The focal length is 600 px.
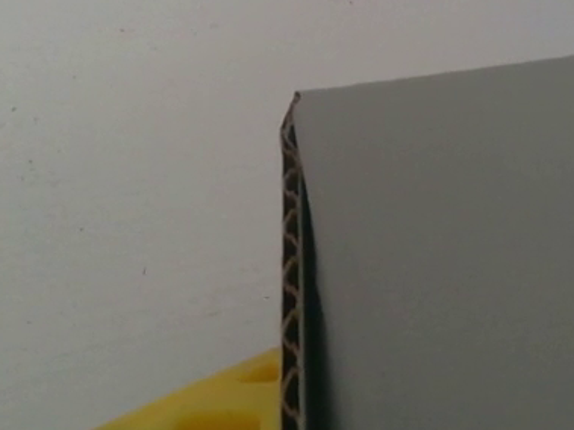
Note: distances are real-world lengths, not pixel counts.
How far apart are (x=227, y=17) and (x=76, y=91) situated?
0.052m

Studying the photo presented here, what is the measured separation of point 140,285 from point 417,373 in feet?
0.337

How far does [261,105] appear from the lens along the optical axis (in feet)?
0.591

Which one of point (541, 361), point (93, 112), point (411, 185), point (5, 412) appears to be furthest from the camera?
point (93, 112)

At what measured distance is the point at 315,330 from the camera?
0.273 feet

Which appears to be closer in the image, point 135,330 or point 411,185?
point 411,185

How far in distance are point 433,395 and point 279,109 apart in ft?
0.395

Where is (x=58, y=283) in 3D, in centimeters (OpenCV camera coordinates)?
(-6.0, 1.8, 16.1)

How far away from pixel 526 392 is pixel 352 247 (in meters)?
0.031

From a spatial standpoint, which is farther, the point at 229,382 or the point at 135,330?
the point at 135,330

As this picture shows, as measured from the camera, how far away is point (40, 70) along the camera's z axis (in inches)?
6.86

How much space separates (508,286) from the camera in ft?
0.277

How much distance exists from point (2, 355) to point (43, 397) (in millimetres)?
15

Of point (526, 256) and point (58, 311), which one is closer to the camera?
point (526, 256)

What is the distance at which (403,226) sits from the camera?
9.2 cm

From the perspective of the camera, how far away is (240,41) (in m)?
0.184

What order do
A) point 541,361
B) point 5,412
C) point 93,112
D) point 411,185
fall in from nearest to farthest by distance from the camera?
point 541,361
point 411,185
point 5,412
point 93,112

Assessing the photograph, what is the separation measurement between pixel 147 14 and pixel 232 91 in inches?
1.46

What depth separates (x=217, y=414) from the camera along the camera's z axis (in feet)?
0.254

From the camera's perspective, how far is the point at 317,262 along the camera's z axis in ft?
0.295

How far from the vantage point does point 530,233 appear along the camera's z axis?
90 mm

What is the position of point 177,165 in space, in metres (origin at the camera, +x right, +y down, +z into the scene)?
(-0.031, -0.014, 0.172)

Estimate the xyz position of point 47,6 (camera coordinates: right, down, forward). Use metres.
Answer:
(-0.074, -0.064, 0.179)
